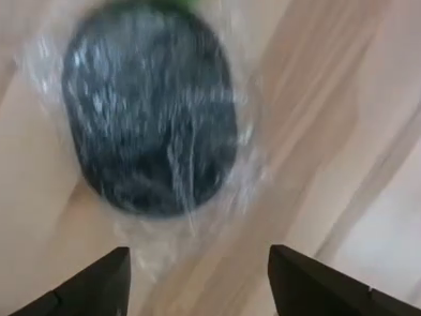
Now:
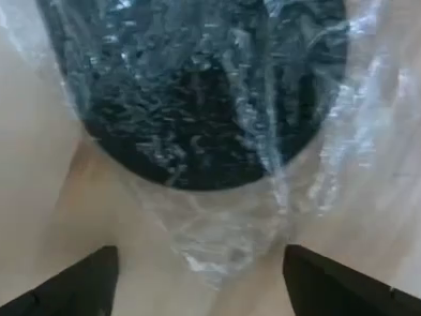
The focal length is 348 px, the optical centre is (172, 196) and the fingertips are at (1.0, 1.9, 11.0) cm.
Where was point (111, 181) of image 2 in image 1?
[95, 209]
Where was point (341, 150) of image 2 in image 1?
[230, 204]
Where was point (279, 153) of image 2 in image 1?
[194, 198]
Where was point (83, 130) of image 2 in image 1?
[80, 174]
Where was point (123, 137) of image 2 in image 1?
[105, 181]
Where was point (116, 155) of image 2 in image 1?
[99, 192]
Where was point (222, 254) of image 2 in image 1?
[159, 258]
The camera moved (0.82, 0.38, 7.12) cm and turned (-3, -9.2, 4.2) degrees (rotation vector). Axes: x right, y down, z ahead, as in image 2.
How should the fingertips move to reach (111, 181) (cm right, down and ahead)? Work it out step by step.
Same point in image 1: (95, 209)
Lens distortion: small
Corrected for the turn = (95, 209) rotated by (3, 9.2, -4.2) degrees = (153, 194)
Shift in x = 153 - 111 = 42 px
Pixels from centre = 153 - 172 = -19 px
Depth = (focal length × move right - pixels from centre × move ahead) / shift = (348 × 0.82 - (-19) × 7.12) / 42 = (285.36 - (-135.28)) / 42 = 420.64 / 42 = 10.0 cm
Right of the camera = (x - centre x) × depth / focal length = (111 - 172) × 10.0 / 348 = -1.8 cm
Down from the camera = (y - centre y) × depth / focal length = (181 - 196) × 10.0 / 348 = -0.4 cm
From the fingertips = (right, down, depth) - fingertips = (-1.8, -0.4, 10.0) - (1.0, 1.9, 11.0) = (-2.8, -2.3, -1.0) cm
Would the fingertips close on that exact spot? no
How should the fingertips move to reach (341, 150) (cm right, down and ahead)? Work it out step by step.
Same point in image 1: (230, 204)
Lens distortion: small
Corrected for the turn = (230, 204) rotated by (3, 9.2, -4.2) degrees = (289, 179)
Shift in x = 289 - 341 = -52 px
Pixels from centre = 289 - 172 = 117 px
Depth = (focal length × move right - pixels from centre × move ahead) / shift = (348 × 0.82 - 117 × 7.12) / (-52) = (285.36 - 833.04) / (-52) = -547.68 / (-52) = 10.5 cm
Right of the camera = (x - centre x) × depth / focal length = (341 - 172) × 10.5 / 348 = 5.1 cm
Down from the camera = (y - centre y) × depth / focal length = (150 - 196) × 10.5 / 348 = -1.4 cm
From the fingertips = (right, down, depth) - fingertips = (5.1, -1.4, 10.5) - (1.0, 1.9, 11.0) = (4.1, -3.3, -0.5) cm
Would the fingertips close on that exact spot? no
